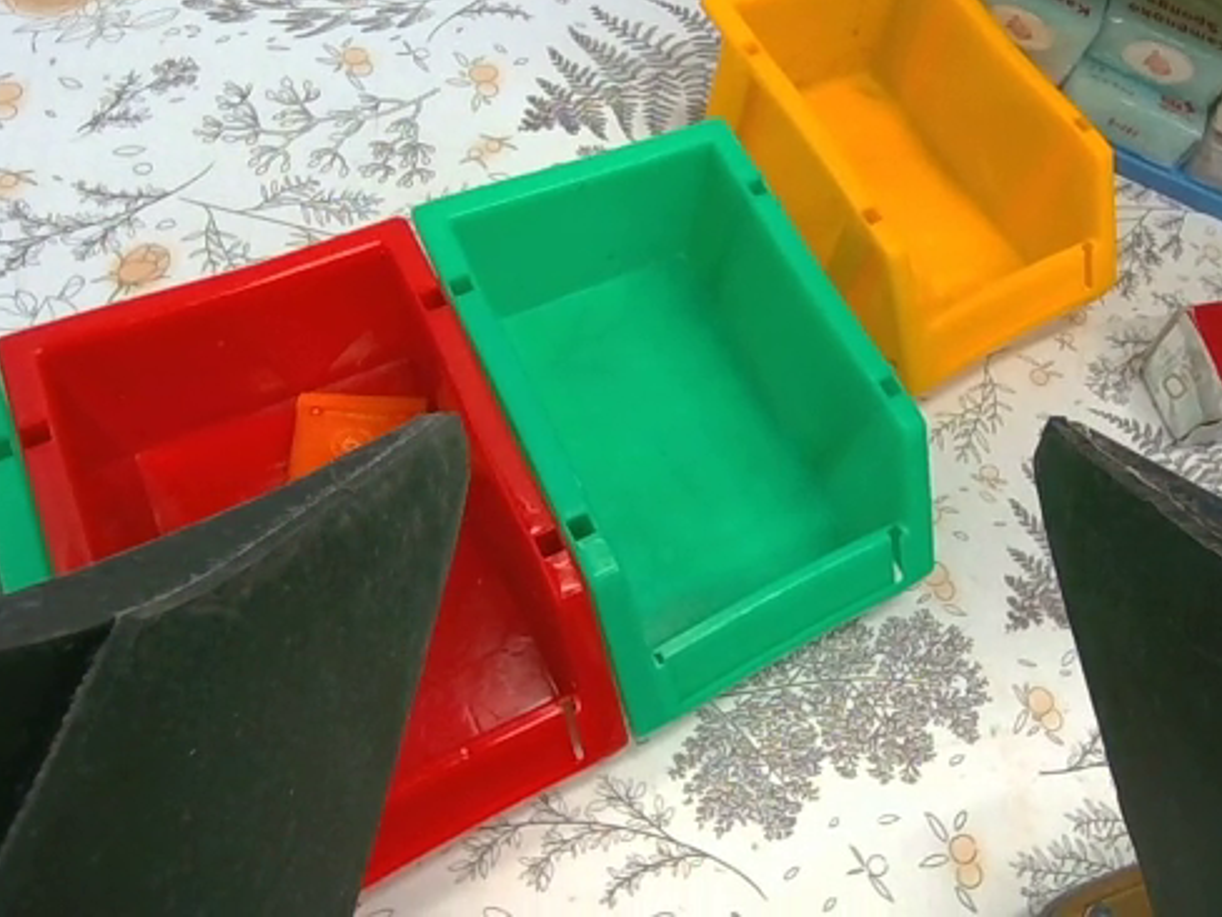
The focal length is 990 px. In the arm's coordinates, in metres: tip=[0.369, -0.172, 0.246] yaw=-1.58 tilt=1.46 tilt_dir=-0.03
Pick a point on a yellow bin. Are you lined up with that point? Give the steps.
Yellow bin: at (945, 184)
Where the gripper would land if lowered straight down: (626, 696)
Gap right in the image ≈ 0.137 m
Gap up in the image ≈ 0.253 m
Image right, in the arm's axes = (cos(yaw), sin(yaw)) = (cos(-1.58), sin(-1.58)) = (-0.009, -1.000)
Image up, in the arm's axes = (-sin(yaw), cos(yaw)) = (1.000, -0.009)
Move = gap right · image right + gap up · image up = 0.137 · (-0.009, -1.000) + 0.253 · (1.000, -0.009) = (0.252, -0.139) m
New position = tip + move = (0.369, -0.172) + (0.252, -0.139) = (0.621, -0.311) m
Length of the move = √(0.252² + (-0.139)²) = 0.288 m
Lined up (within 0.02 m)? 0.288 ≥ 0.02, so no
